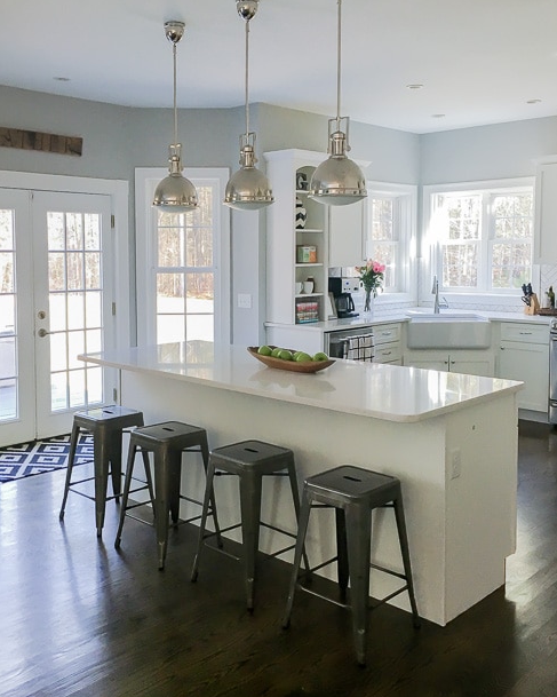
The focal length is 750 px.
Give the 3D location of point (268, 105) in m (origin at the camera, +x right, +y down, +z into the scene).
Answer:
(-0.09, -2.02, 6.25)

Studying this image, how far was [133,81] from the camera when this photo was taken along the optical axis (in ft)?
17.9

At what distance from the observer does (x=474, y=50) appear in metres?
4.75

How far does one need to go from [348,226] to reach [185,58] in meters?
2.34

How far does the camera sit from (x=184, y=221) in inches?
257

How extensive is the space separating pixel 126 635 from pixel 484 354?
4832 millimetres

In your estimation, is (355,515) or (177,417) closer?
(355,515)

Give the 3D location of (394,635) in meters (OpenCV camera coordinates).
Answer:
(0.46, 1.15, 3.01)

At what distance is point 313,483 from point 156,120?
14.3 feet

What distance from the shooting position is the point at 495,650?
2.89m

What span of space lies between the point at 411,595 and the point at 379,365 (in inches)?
53.1

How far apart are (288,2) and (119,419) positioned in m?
2.38

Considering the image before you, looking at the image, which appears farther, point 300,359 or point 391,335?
point 391,335

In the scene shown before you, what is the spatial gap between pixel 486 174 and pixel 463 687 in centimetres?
588

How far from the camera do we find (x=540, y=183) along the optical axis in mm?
6798

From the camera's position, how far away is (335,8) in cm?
391

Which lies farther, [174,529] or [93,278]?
[93,278]

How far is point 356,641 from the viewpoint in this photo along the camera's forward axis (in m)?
2.81

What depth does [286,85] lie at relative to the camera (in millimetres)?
5594

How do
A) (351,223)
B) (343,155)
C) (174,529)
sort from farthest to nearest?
1. (351,223)
2. (174,529)
3. (343,155)

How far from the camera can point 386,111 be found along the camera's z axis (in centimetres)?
672

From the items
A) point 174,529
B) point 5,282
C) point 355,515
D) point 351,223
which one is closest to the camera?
point 355,515

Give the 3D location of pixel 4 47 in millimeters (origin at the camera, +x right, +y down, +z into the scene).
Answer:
(-1686, -1848, 4586)
